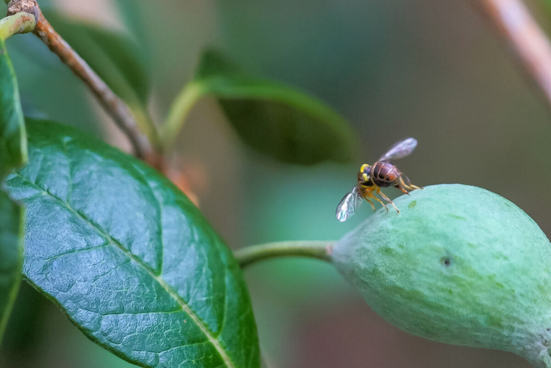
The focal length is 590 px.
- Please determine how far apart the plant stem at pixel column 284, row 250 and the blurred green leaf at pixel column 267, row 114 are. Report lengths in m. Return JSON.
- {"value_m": 0.033}
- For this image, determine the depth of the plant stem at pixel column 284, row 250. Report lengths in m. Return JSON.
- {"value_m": 0.064}
